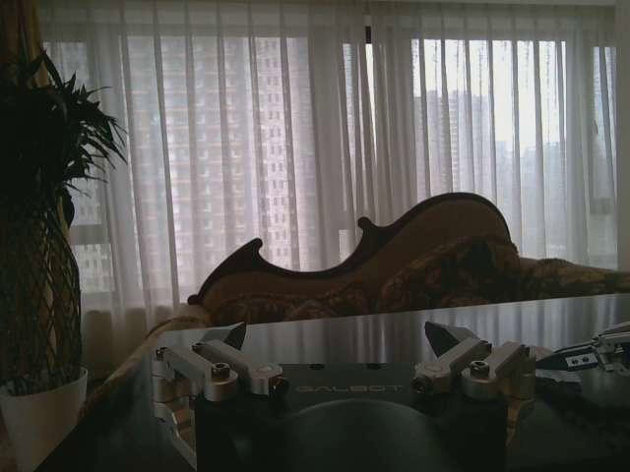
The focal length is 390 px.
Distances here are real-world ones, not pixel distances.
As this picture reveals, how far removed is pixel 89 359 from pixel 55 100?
165.3 cm

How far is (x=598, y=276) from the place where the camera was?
1445mm

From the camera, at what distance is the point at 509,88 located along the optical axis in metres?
2.71

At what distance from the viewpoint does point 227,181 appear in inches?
96.49

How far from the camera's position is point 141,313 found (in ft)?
7.95

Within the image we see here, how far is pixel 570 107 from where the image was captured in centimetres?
278.9

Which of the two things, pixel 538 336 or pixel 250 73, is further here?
pixel 250 73

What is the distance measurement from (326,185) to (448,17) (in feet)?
4.72

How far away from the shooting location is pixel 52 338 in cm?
174.9

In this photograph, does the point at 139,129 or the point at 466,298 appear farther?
the point at 139,129

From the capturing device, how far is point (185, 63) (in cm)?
238.4

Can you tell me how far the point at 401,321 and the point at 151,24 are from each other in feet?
8.21

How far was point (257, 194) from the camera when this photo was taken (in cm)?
248.1

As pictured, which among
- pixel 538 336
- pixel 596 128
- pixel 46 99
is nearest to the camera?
pixel 538 336

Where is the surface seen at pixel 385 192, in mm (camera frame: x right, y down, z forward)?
(465, -320, 2602)

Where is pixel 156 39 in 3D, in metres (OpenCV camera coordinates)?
(-0.976, -1.222, 2.352)

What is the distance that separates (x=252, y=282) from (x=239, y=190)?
815mm

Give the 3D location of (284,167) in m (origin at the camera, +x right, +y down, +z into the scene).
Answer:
(-0.199, -0.465, 2.498)

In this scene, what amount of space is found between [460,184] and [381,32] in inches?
45.41

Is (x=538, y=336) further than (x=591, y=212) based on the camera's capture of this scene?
No

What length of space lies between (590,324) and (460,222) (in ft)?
4.79

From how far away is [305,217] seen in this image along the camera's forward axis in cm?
253.2

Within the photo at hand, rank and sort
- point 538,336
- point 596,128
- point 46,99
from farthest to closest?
point 596,128 > point 46,99 > point 538,336
